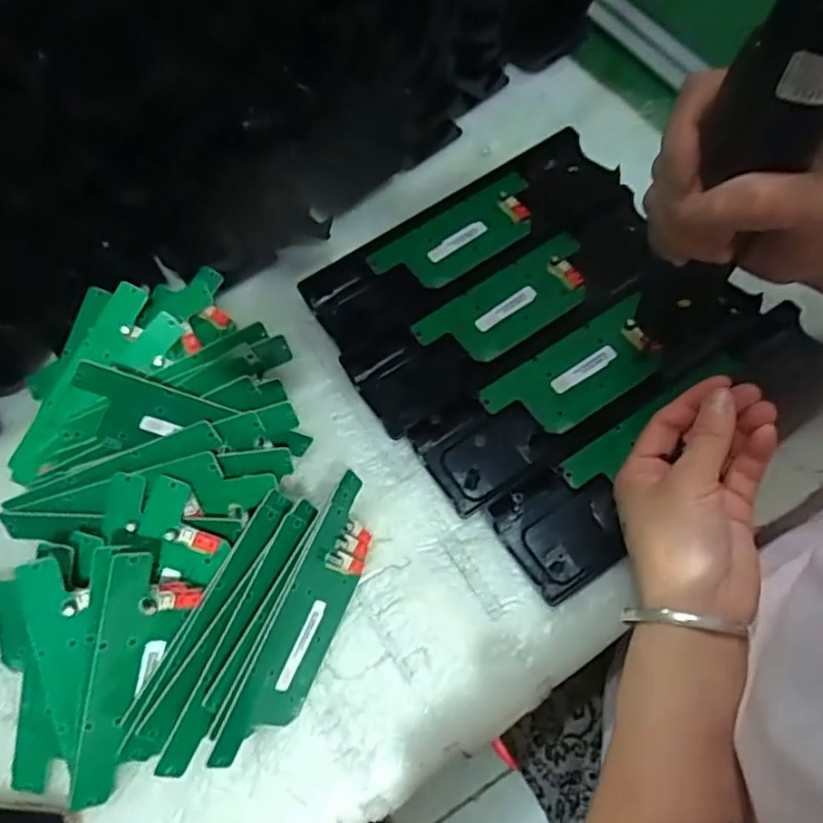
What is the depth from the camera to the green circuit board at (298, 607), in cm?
34.0
